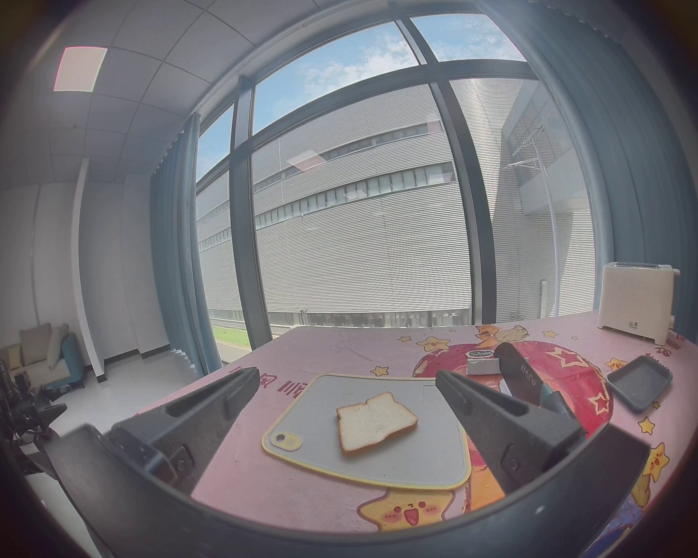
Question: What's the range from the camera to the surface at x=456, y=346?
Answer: 33.5cm.

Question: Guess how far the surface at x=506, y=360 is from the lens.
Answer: 21.6cm.

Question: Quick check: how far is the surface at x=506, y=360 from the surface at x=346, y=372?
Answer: 25.7cm.

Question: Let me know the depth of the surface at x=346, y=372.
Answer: 31.3cm.

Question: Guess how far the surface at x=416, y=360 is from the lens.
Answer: 31.6cm.

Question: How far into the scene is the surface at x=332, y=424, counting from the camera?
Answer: 20.0cm.

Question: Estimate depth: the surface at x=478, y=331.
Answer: 36.9cm.

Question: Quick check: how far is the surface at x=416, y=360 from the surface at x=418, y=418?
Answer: 13.2cm.

